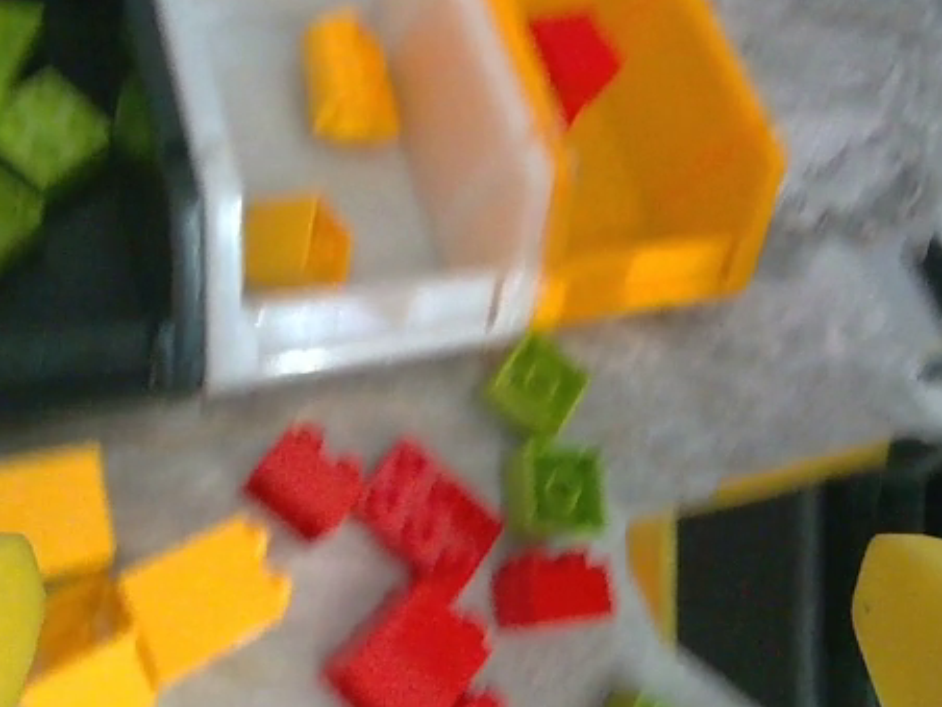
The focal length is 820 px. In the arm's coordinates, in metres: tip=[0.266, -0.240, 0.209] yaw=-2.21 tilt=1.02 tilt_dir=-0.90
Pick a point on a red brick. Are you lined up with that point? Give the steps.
Red brick: at (578, 57)
Where the gripper would land if it went straight down: (197, 681)
Error right in the picture ≈ 0.109 m
Error up in the picture ≈ 0.229 m
Picture right, in the arm's axes = (cos(yaw), sin(yaw)) = (cos(-2.21), sin(-2.21)) = (-0.597, -0.803)
Picture up, in the arm's axes = (-sin(yaw), cos(yaw)) = (0.803, -0.597)
Move = error right × picture right + error up × picture up = 0.109 × (-0.597, -0.803) + 0.229 × (0.803, -0.597) = (0.119, -0.224) m
Target = tip + move = (0.266, -0.240) + (0.119, -0.224) = (0.385, -0.464) m
Length of the move = √(0.119² + (-0.224)²) = 0.254 m
Lined up (within 0.02 m)? 0.254 ≥ 0.02, so no
